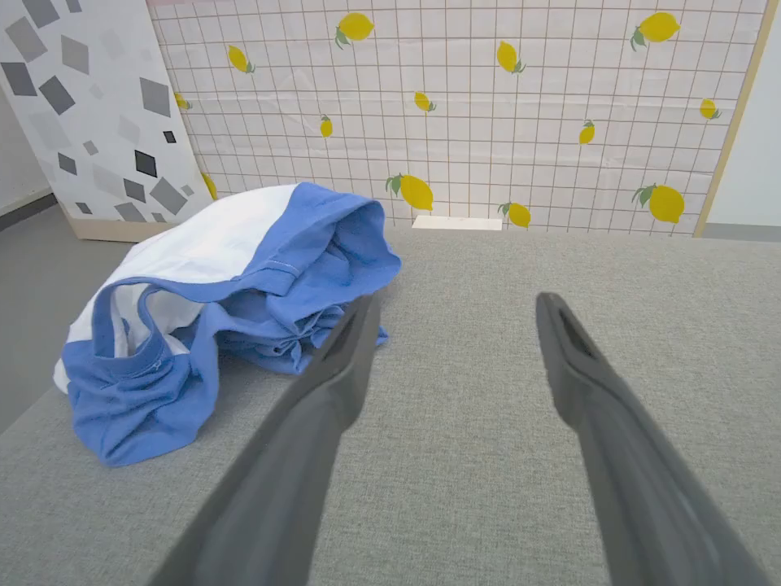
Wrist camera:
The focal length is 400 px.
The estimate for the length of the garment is 25.8 centimeters.
